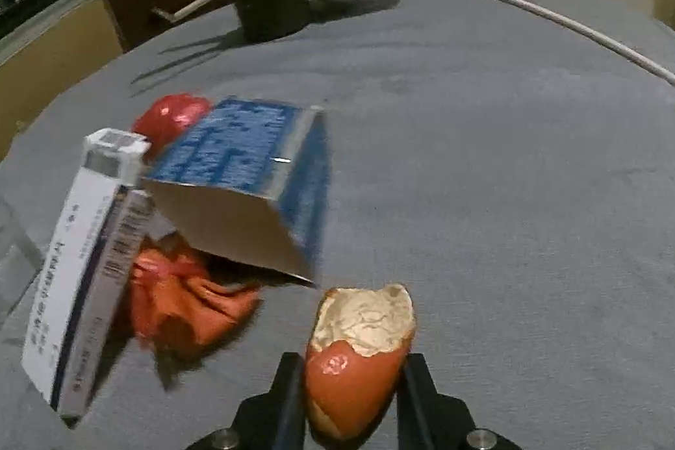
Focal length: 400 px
Is the white box at pixel (96,269) less or more of a hazard to an arm working on the right side of the view than to one on the left? less
From which side should air be blown at the thin white rod at pixel (636,60) to move it away from the photo's middle, right or left? left
Reading this image like a line of Arabic text, which would you reach first, the thin white rod at pixel (636,60) or the orange peel at pixel (360,358)? the thin white rod
If this image were a map with north pointing up, which of the thin white rod at pixel (636,60) or the orange peel at pixel (360,358) would lie further north? the thin white rod
